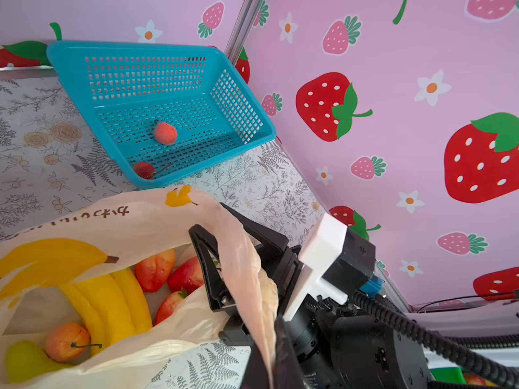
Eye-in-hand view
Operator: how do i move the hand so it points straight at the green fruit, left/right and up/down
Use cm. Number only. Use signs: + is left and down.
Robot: (27.9, 17.2)
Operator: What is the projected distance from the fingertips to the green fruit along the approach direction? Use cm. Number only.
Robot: 8.9
